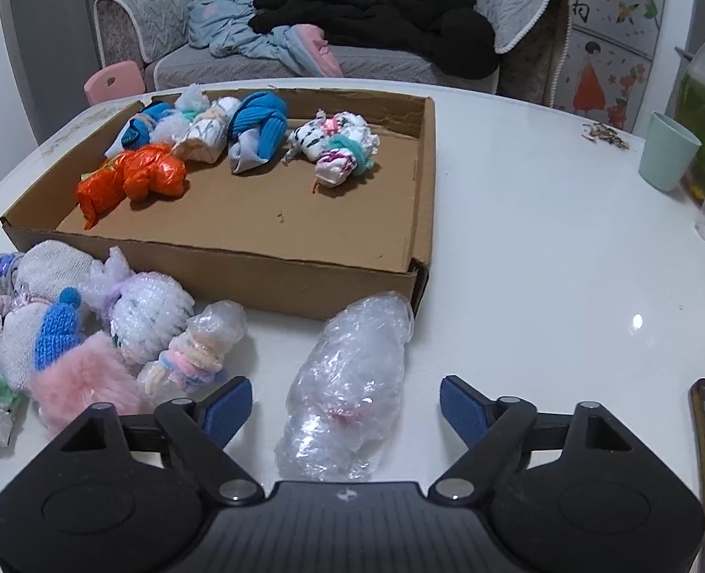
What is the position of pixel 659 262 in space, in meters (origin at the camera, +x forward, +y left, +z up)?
(0.231, -0.262, 0.023)

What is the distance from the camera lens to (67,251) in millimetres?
161

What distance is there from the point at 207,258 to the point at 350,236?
95mm

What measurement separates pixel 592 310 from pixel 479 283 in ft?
0.263

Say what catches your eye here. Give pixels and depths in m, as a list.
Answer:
- cardboard box [230, 277]: 0.172 m
- white table [546, 257]: 0.228 m

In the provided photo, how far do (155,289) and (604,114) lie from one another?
1.591 m

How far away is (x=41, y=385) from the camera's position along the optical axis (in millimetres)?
105

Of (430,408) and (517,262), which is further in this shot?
(517,262)

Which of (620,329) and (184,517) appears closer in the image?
(184,517)

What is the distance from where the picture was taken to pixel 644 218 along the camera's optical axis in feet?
0.890

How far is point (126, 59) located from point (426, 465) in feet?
4.792

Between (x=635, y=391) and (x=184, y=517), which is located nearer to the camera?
(x=184, y=517)

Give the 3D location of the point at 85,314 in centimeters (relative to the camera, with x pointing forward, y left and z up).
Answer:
(15.1, 13.6, -1.3)

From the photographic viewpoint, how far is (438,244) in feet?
0.766

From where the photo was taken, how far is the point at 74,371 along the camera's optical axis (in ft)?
0.371

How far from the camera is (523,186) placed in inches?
11.30

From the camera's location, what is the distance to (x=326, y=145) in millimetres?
259

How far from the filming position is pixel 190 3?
1.014 m
